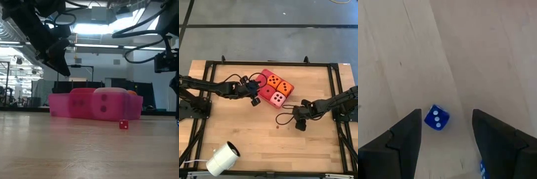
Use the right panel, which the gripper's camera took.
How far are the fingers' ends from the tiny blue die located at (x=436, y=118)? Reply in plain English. Measured at the fingertips, my distance to the tiny blue die located at (x=436, y=118) is 0.9 cm.
